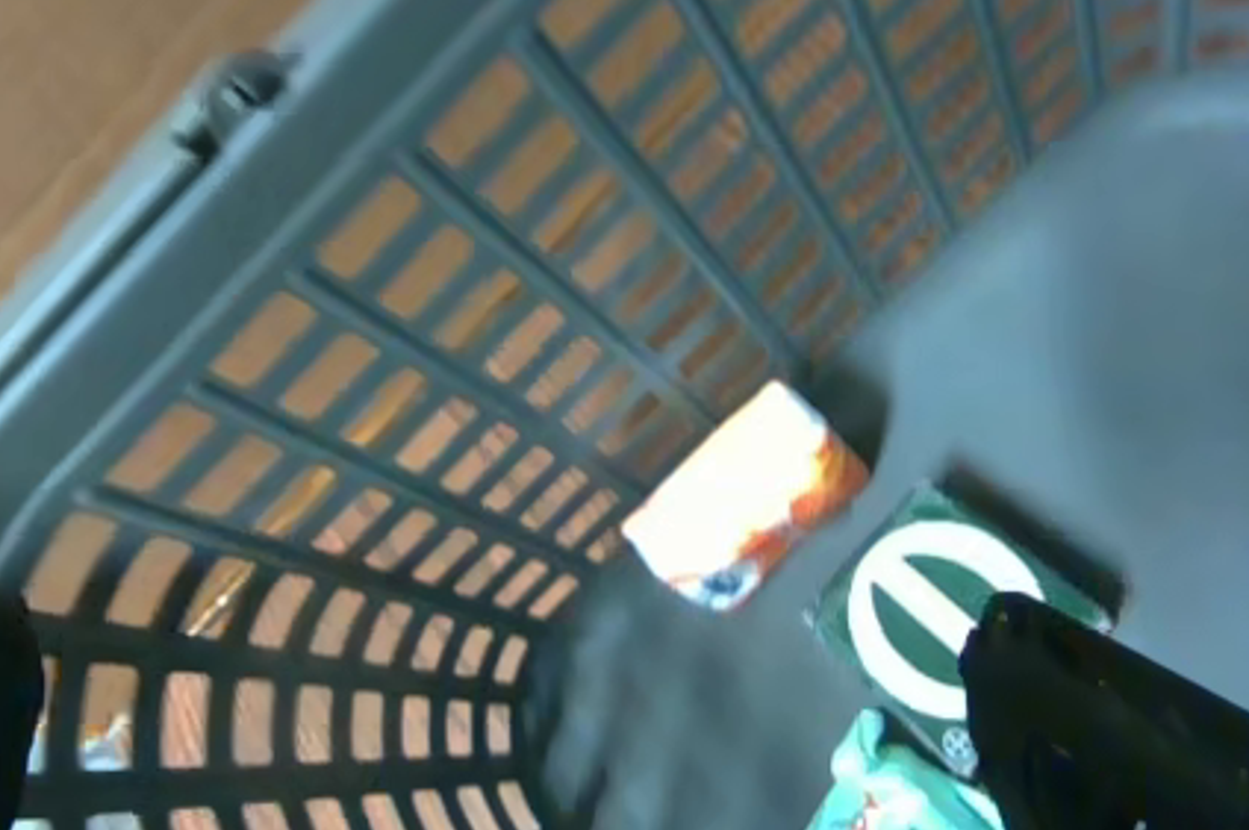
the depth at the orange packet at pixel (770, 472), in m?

0.31 meters.

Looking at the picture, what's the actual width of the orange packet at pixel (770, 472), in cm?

5 centimeters.

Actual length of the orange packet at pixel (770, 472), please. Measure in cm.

7 centimeters.

